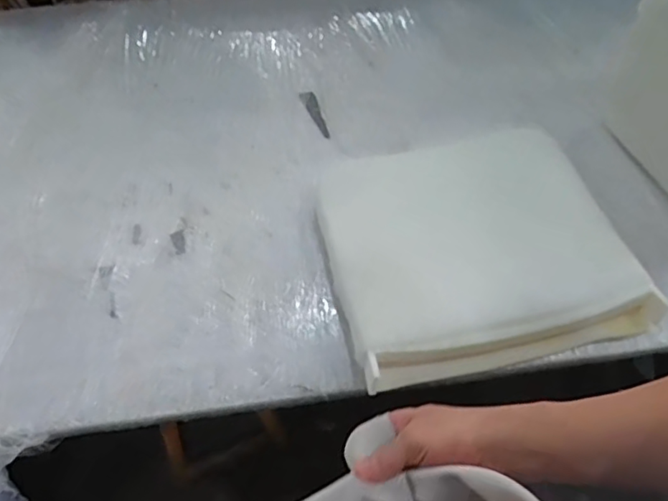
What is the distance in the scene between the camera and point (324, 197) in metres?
1.026

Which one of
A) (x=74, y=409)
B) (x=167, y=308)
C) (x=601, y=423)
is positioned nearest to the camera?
(x=601, y=423)

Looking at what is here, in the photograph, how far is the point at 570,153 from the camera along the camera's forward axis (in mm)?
1022

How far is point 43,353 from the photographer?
2.911 feet

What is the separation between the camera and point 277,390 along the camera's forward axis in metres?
0.853

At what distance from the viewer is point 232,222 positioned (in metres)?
1.045

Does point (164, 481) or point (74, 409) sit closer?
point (74, 409)

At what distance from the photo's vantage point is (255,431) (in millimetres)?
1266

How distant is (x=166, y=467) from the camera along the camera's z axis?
130.7 cm

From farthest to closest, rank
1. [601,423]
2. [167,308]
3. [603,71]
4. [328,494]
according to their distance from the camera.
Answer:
[603,71] > [167,308] > [328,494] > [601,423]

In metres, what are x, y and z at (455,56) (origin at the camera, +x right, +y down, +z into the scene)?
(0.291, -0.467, 1.372)

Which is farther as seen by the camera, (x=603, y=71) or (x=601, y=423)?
(x=603, y=71)

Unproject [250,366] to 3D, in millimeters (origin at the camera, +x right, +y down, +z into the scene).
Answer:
(-130, 179, 867)

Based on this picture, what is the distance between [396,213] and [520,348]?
0.954 feet

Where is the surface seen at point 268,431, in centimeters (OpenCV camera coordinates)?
(-14.7, 40.5, 126.1)

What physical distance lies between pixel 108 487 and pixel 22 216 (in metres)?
0.649

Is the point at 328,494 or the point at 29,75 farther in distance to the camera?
the point at 29,75

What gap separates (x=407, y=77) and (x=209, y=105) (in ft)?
1.474

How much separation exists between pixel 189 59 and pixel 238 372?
84.0 centimetres

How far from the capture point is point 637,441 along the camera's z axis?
1.456 ft

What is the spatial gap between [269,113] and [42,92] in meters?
0.491

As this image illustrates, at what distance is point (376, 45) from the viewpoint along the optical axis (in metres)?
1.356

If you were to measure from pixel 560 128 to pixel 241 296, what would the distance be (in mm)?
831
